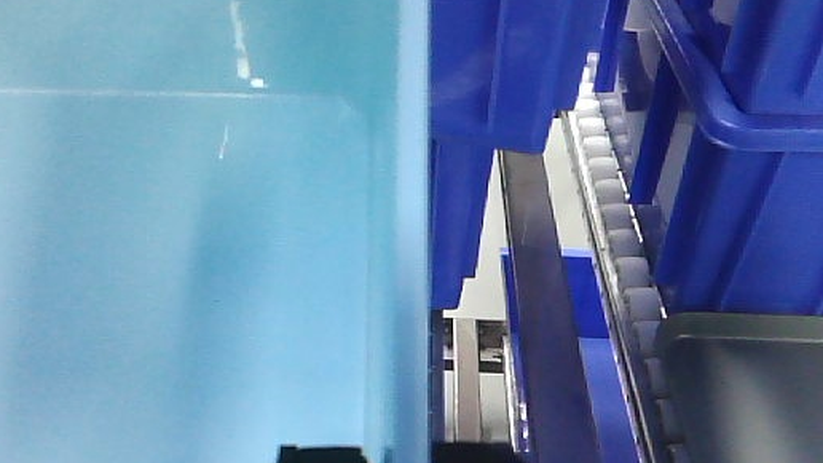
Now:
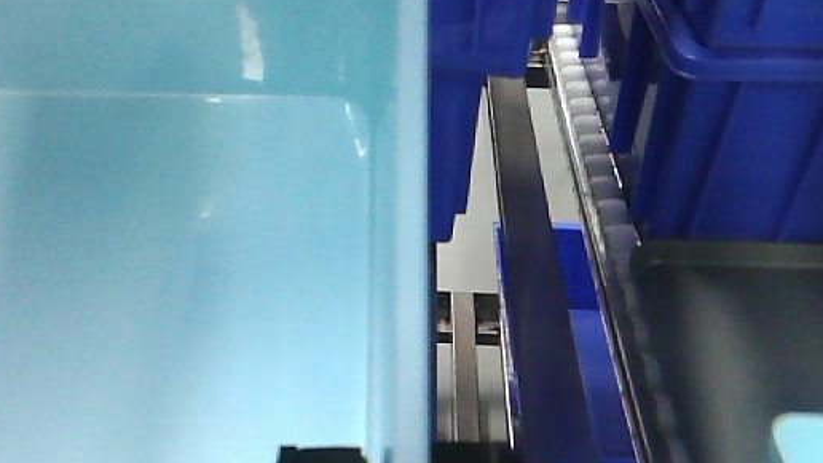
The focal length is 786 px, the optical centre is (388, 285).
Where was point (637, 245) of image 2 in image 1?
[661, 314]
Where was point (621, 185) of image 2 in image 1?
[641, 240]
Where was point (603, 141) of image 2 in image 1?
[621, 187]
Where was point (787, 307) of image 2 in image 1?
out of view
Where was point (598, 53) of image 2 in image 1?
[615, 86]
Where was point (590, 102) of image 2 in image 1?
[606, 142]
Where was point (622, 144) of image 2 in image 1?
[643, 194]
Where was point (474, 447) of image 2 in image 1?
on the gripper
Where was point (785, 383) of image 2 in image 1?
out of view
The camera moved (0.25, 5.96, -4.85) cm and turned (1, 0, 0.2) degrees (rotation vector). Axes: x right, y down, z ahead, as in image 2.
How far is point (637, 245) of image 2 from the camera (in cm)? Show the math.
Same point in image 1: (661, 314)
Lens distortion: small
Corrected for the turn = (661, 314) rotated by (-1, 0, -0.2) degrees = (661, 327)
Shift in y = 327 − 245 = 82 px
Pixels from centre = 327 − 285 = 42 px
Depth = (focal length × move down − pixels from centre × move ahead) ÷ shift = (786 × 5.96 − 42 × (-4.85)) ÷ 82 = (4684.56 − (-203.7)) ÷ 82 = 4888.26 ÷ 82 = 59.6 cm
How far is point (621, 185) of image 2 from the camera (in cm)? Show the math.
Same point in image 1: (641, 240)
Lens distortion: small
Corrected for the turn = (641, 240) rotated by (-1, 0, -0.2) degrees = (641, 253)
Shift in y = 253 − 185 = 68 px
Pixels from centre = 253 − 285 = -32 px
Depth = (focal length × move down − pixels from centre × move ahead) ÷ shift = (786 × 5.96 − (-32) × (-4.85)) ÷ 68 = (4684.56 − 155.2) ÷ 68 = 4529.36 ÷ 68 = 66.6 cm
